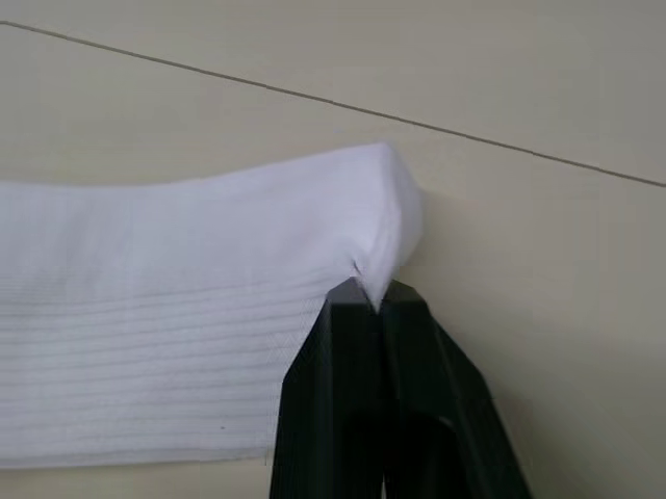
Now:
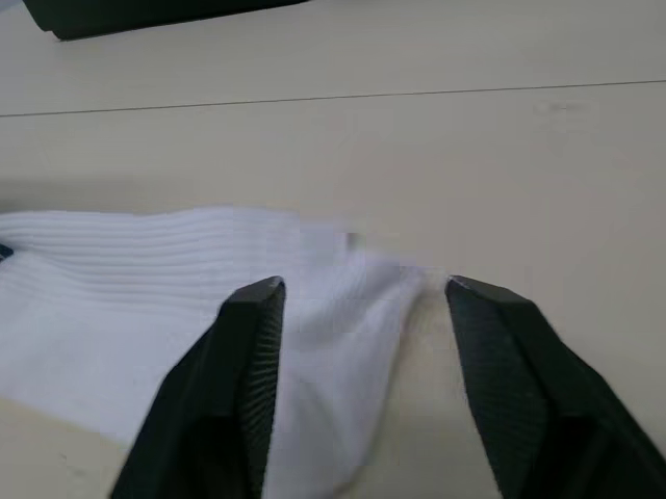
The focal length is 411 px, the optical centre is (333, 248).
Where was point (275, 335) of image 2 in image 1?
on the gripper
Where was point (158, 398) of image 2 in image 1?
on the gripper
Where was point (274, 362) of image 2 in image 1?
on the gripper
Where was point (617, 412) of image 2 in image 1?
on the gripper
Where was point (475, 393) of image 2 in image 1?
on the gripper
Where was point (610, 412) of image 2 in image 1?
on the gripper
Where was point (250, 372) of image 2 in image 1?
on the gripper
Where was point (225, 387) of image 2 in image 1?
on the gripper
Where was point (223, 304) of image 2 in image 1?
on the gripper
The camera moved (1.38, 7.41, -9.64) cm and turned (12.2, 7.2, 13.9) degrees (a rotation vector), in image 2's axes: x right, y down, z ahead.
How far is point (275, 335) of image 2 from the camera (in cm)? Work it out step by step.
Match in image 1: it moves with the camera, so can't triangulate
Depth ≈ 8.2 cm
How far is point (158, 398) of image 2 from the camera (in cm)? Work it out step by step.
Match in image 1: it moves with the camera, so can't triangulate
Depth ≈ 6.2 cm
